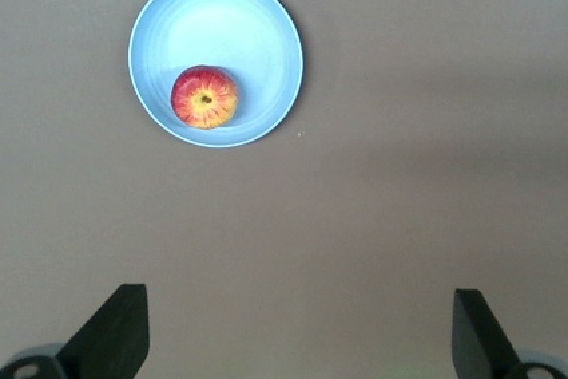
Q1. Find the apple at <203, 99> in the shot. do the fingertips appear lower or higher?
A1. lower

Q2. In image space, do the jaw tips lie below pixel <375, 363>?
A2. no

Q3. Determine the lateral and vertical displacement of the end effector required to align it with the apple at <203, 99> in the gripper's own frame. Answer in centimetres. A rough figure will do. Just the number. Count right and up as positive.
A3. -13, 5

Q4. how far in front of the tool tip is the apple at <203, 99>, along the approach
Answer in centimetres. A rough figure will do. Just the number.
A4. 41

